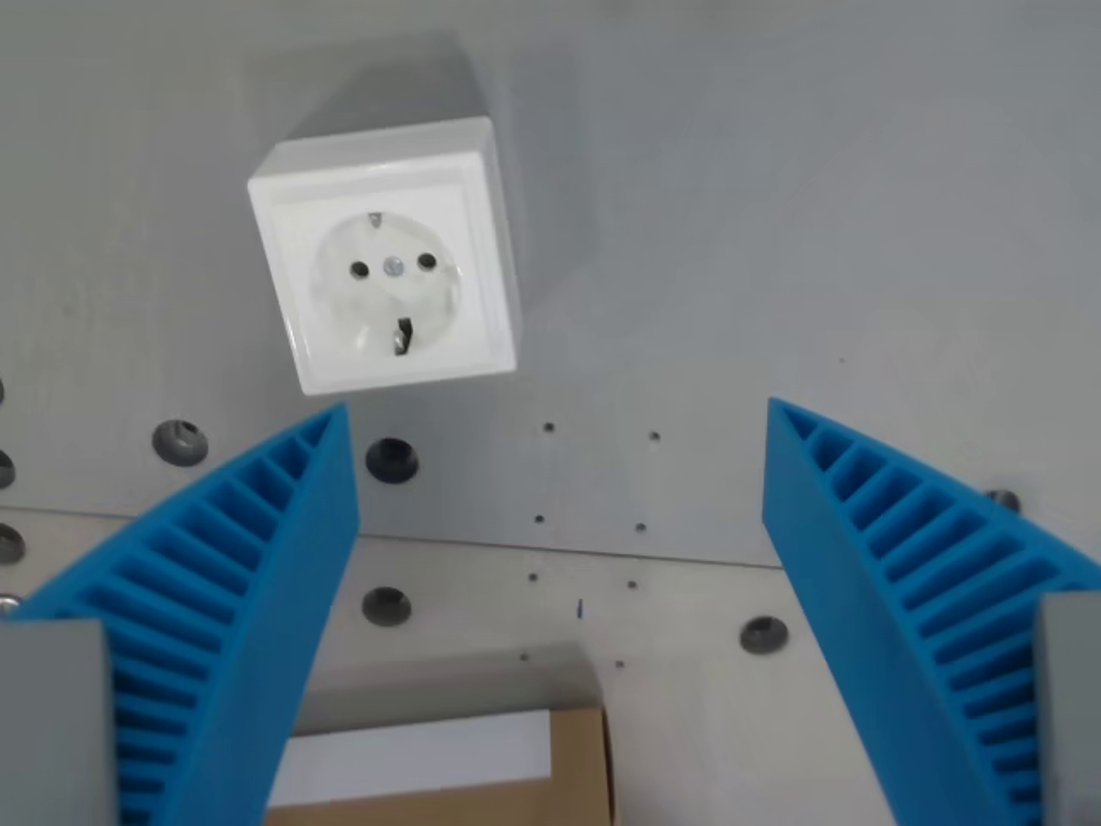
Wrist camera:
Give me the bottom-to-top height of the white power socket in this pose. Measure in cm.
5.1
